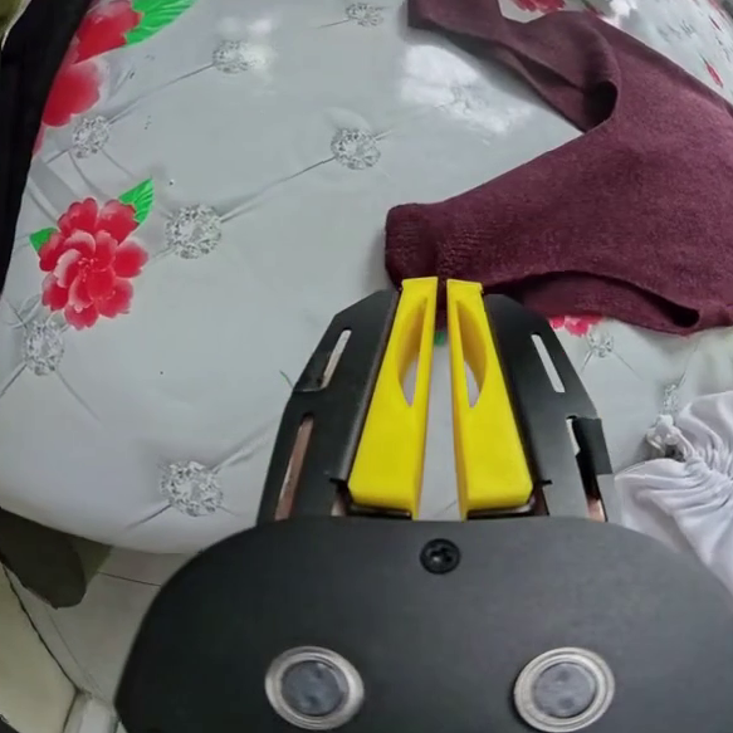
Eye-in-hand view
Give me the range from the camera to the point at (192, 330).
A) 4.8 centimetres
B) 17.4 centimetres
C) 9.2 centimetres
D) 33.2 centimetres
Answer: B)
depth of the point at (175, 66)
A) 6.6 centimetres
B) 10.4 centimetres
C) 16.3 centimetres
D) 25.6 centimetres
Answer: C)
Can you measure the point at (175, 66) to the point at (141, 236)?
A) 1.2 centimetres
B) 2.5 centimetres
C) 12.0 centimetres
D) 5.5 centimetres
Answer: C)
